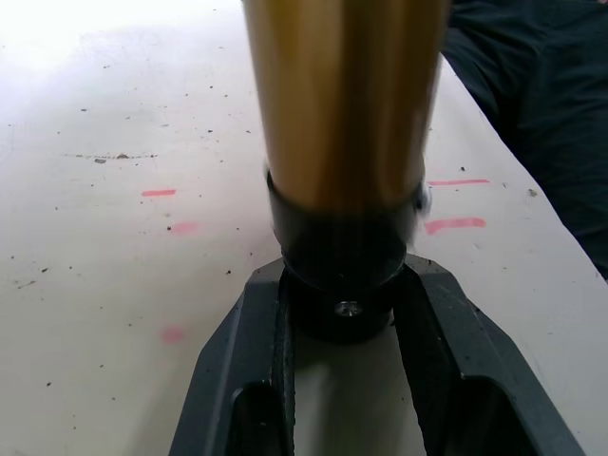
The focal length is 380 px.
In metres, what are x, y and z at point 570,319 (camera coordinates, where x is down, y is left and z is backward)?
(0.026, -0.076, -0.104)

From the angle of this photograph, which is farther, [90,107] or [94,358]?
[90,107]

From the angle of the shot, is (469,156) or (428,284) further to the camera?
(469,156)

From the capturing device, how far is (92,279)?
10.4 centimetres

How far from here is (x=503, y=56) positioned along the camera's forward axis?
56.5cm

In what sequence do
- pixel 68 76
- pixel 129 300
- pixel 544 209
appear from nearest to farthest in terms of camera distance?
pixel 129 300
pixel 544 209
pixel 68 76

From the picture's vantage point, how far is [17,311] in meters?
0.097

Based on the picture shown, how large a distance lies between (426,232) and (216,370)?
0.280ft

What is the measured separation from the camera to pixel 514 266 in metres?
0.115

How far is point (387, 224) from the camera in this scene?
6.6 centimetres

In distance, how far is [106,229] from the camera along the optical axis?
116mm

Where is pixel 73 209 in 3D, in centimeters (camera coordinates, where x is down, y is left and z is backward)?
(-0.6, 7.5, -12.1)

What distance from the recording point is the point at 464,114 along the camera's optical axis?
172 millimetres

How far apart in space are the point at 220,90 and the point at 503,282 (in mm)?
141

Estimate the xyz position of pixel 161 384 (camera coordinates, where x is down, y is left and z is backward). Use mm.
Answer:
(36, 33, -86)

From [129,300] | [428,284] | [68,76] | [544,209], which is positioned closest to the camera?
[428,284]

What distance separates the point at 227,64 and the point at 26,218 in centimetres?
11.8

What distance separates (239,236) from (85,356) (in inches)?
2.03

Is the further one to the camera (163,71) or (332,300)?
(163,71)

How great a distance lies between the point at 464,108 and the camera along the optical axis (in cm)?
17.5

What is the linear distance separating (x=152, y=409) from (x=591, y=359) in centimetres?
11.0

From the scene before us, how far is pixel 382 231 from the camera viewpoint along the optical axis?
0.067 m
